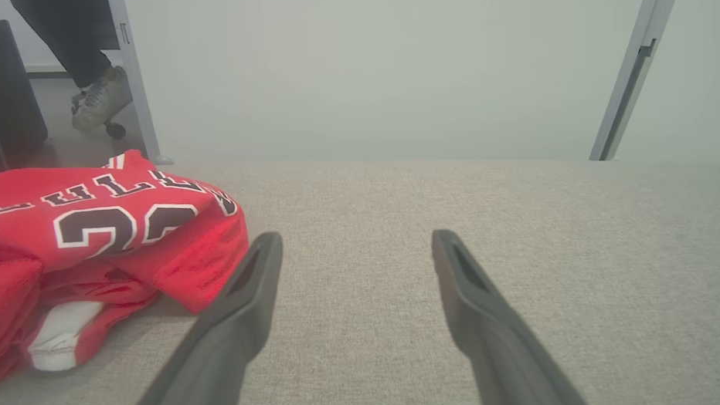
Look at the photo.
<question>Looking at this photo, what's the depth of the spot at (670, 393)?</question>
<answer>Roughly 22 centimetres</answer>
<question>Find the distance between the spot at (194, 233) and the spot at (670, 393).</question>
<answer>Roughly 32 centimetres</answer>
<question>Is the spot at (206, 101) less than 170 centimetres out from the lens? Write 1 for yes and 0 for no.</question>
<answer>1</answer>
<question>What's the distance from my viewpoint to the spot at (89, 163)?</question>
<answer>Roughly 148 centimetres</answer>
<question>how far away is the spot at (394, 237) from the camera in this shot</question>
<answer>Roughly 34 centimetres</answer>
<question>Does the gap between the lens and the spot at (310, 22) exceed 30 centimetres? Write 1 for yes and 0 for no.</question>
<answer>1</answer>
